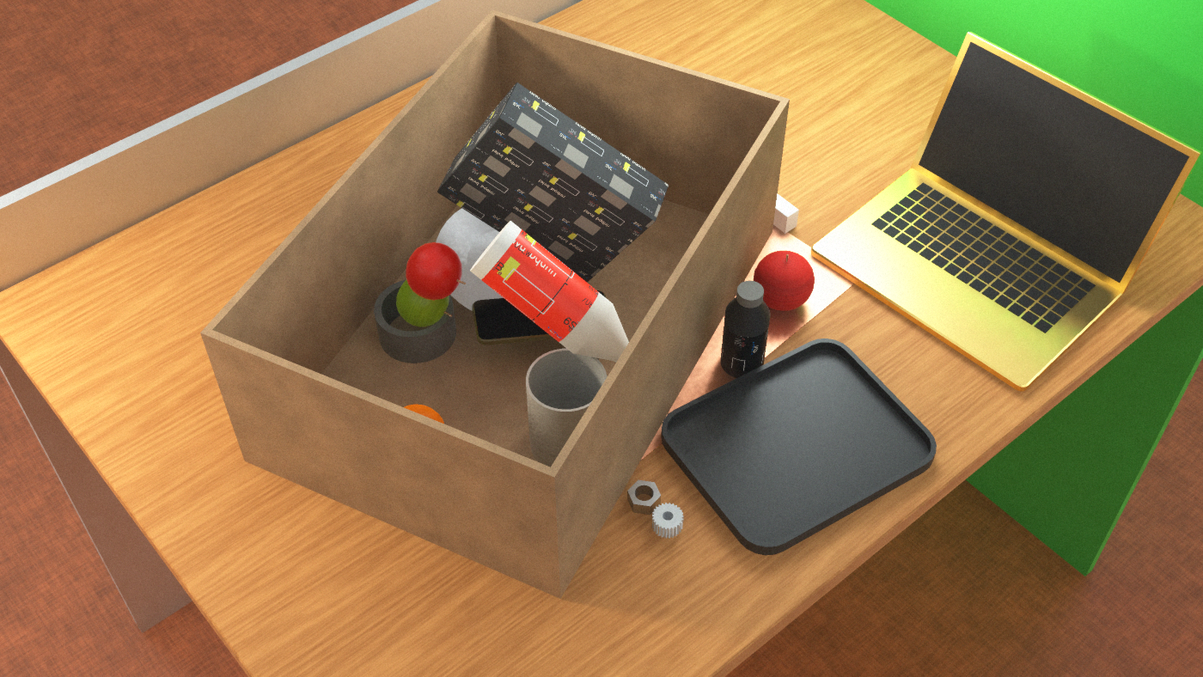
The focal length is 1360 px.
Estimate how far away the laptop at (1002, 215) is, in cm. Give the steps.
Actual span ≈ 34.7 cm
Endpoints: (927, 331), (1085, 91)
Apparent span = √((1085 - 927)² + (331 - 91)²) = 287 px
Depth = focal length · actual span / apparent span = 1360 · 34.7 / 287 = 164.4 cm
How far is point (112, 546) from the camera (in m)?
2.134
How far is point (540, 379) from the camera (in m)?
1.497
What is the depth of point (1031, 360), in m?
1.605
